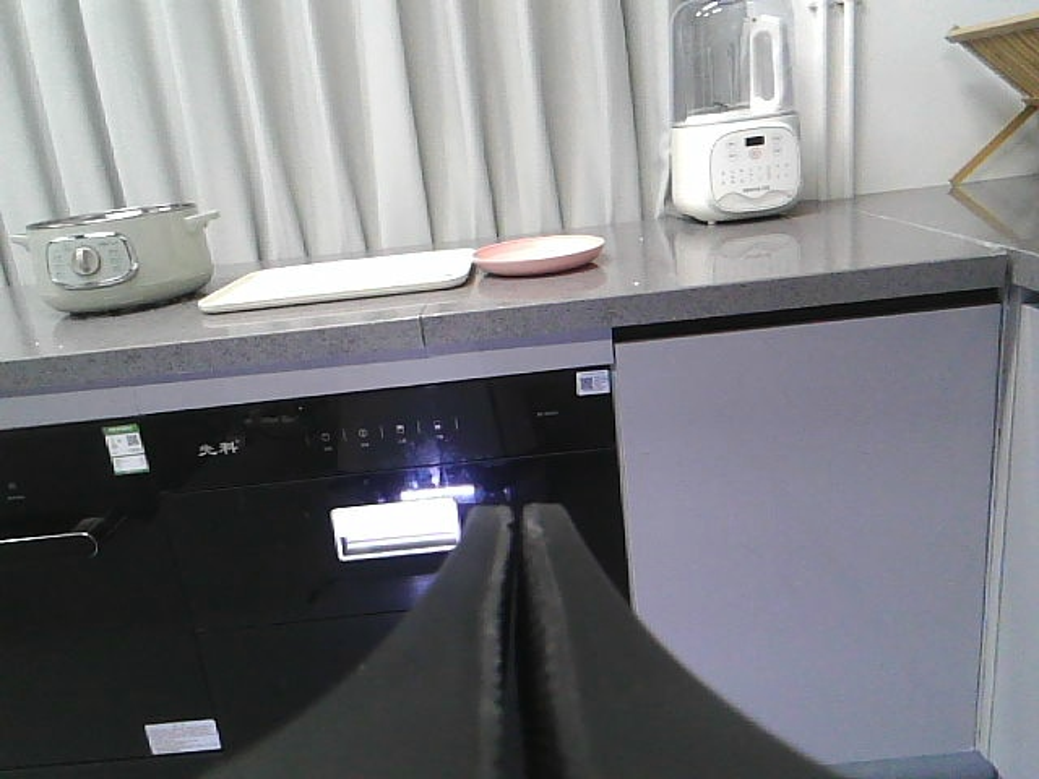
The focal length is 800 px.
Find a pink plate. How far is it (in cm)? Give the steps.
Location: (528, 263)
Endpoints: (474, 262), (600, 248)
Apparent size = sqrt((600 - 474)^2 + (262 - 248)^2) = 127 px
Actual size: about 17.9 cm
Distance from the camera = focal length * actual size / apparent size = 800 * 17.9 / 127 = 112.8 cm
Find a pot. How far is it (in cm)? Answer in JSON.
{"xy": [124, 258], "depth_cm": 114.8}
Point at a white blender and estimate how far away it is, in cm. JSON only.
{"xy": [734, 130], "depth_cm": 131.0}
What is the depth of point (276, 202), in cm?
155.4
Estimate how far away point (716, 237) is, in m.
1.257
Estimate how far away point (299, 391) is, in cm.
100.2
